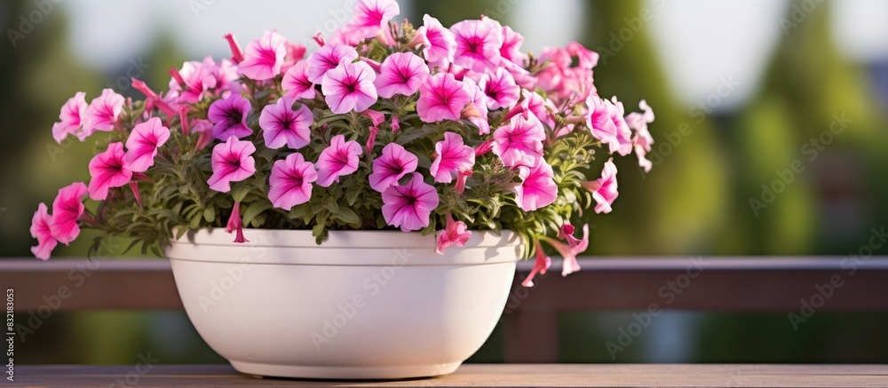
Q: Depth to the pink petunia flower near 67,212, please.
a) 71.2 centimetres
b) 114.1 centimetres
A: b
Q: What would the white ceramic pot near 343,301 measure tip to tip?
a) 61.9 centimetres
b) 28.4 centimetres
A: b
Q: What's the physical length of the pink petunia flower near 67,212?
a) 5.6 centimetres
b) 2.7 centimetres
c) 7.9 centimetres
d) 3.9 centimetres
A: a
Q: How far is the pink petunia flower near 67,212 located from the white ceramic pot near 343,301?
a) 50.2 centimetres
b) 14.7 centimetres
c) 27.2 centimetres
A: c
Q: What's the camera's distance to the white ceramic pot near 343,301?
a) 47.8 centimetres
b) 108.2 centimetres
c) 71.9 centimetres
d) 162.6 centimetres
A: b
